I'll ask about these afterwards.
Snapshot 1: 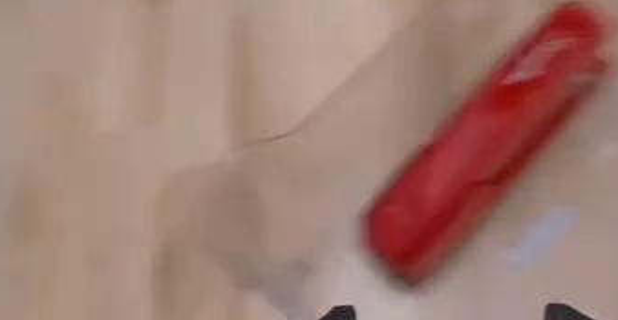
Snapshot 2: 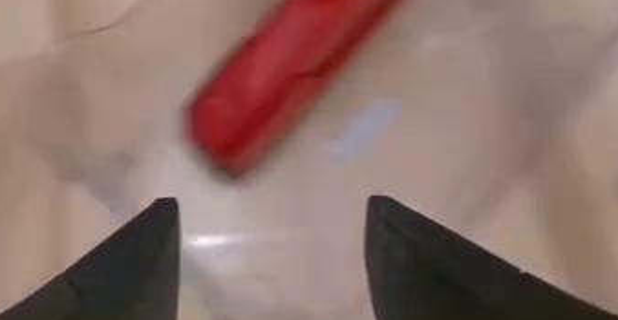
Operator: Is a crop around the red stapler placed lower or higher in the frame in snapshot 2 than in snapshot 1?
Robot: higher
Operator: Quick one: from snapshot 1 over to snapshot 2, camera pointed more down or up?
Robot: down
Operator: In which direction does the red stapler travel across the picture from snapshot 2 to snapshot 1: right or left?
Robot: right
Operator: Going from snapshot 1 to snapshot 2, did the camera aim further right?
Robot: yes
